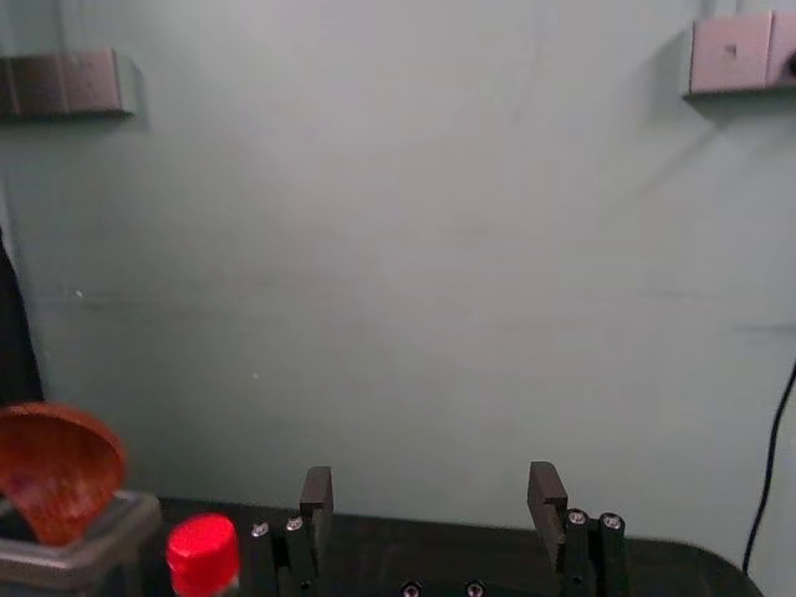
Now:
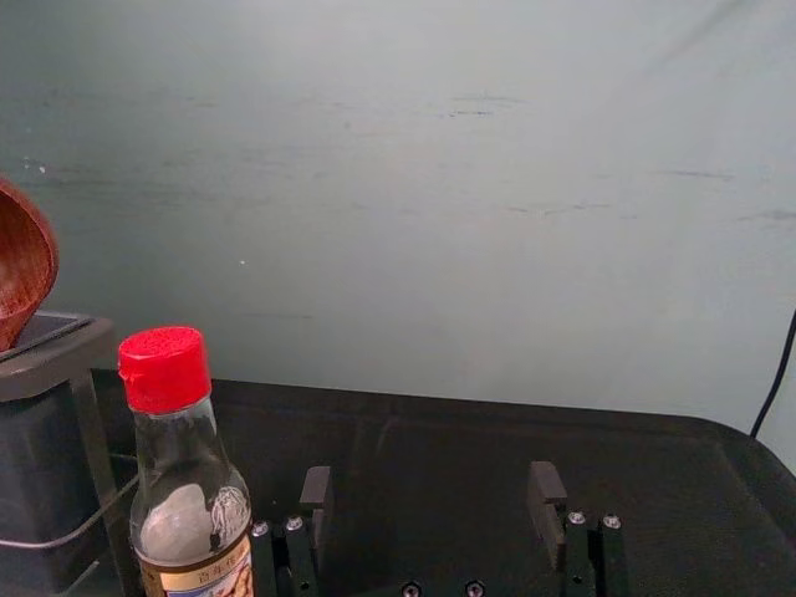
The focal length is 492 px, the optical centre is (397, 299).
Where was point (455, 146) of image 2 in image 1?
[449, 271]
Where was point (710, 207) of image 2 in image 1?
[686, 322]
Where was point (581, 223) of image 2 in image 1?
[568, 338]
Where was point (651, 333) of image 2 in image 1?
[643, 440]
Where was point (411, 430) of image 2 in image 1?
[410, 560]
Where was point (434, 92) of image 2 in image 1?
[429, 226]
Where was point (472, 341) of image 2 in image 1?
[471, 449]
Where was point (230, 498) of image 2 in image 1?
out of view
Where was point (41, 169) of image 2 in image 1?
[78, 293]
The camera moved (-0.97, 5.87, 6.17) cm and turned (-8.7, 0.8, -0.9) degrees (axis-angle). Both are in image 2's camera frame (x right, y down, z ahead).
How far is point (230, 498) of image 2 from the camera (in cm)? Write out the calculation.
In image 1: out of view, so can't triangulate
Depth: about 20.2 cm
